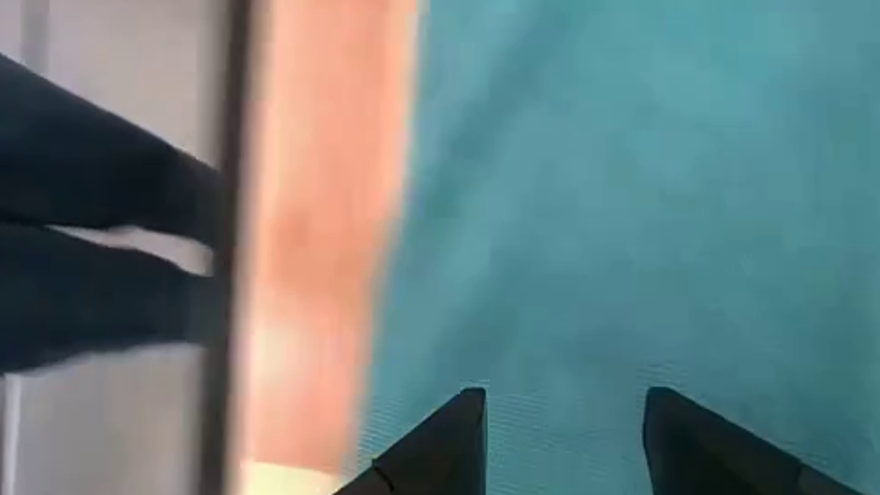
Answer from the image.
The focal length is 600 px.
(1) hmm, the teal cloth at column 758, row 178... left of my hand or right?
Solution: right
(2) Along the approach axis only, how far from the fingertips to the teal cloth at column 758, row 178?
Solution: 0.034 m
